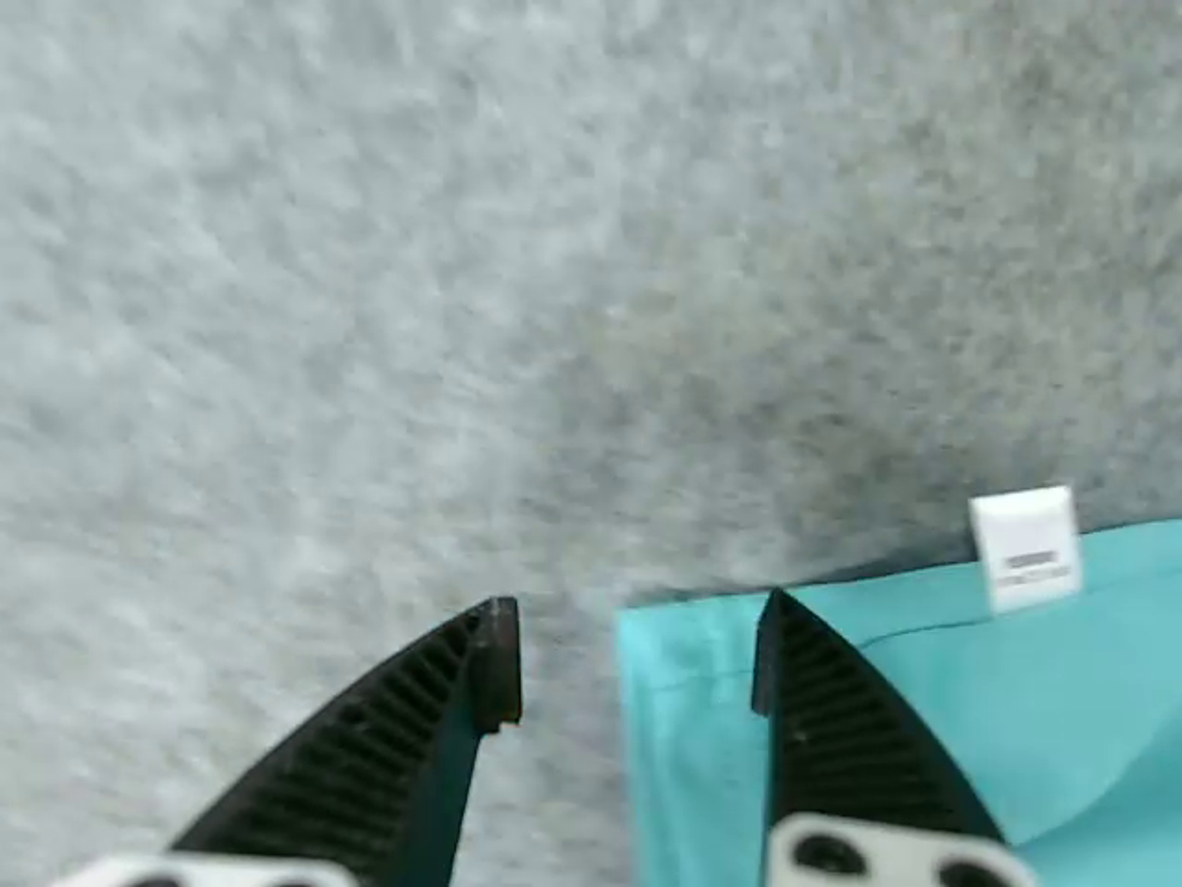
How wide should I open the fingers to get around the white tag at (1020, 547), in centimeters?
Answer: 1.6 cm
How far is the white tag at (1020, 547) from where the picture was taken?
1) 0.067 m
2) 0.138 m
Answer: 2)
